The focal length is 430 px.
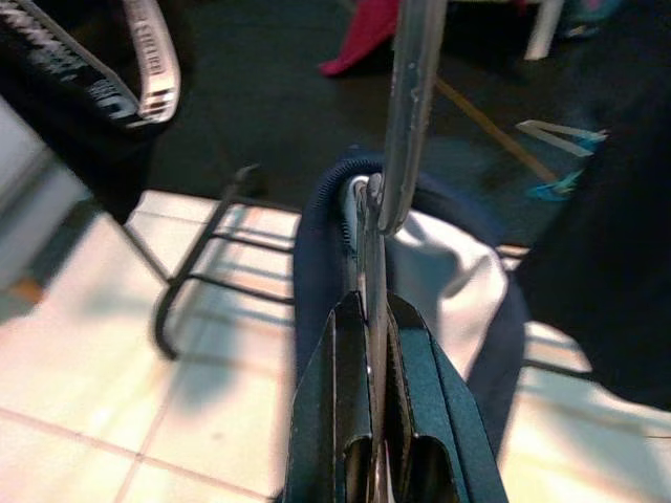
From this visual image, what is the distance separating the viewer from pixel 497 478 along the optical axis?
0.207ft

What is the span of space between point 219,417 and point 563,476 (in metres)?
0.619

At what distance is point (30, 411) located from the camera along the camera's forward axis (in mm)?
844

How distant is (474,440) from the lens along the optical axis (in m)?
0.067

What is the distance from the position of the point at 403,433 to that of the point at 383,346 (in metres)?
0.017

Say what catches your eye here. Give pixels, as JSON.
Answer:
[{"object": "hanger wire", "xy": [369, 262]}]

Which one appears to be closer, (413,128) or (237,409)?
(413,128)

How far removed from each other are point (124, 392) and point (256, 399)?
0.271 m

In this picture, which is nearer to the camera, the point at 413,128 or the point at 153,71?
the point at 413,128

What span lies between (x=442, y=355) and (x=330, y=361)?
0.069ft

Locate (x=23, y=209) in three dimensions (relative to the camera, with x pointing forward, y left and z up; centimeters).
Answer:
(86.3, 63.2, 7.9)

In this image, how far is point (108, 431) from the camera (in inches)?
32.06

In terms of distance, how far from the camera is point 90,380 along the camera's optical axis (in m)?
0.868

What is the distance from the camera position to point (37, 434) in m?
0.820

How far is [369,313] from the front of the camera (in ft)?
0.289

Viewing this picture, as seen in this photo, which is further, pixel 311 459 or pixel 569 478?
pixel 569 478

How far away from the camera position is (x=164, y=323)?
813 mm

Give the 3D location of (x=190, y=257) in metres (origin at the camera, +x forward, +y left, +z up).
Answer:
(0.865, 0.294, -0.020)
